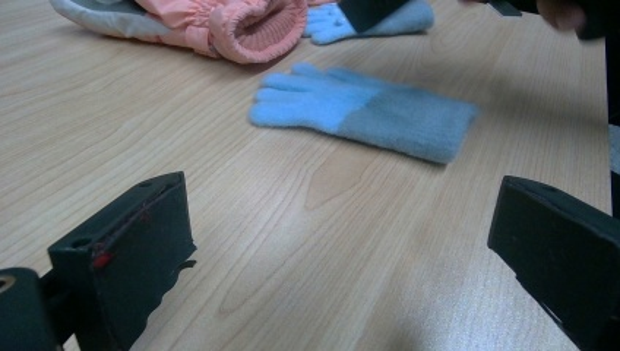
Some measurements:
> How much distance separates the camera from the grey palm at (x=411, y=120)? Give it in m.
Approximately 0.18 meters
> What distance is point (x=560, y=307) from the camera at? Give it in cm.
Approximately 7 centimeters
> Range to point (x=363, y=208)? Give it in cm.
Approximately 15 centimeters
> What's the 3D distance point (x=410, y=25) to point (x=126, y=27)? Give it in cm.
Approximately 25 centimeters
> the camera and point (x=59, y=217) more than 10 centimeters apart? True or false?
True
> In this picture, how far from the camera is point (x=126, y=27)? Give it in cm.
Approximately 26 centimeters
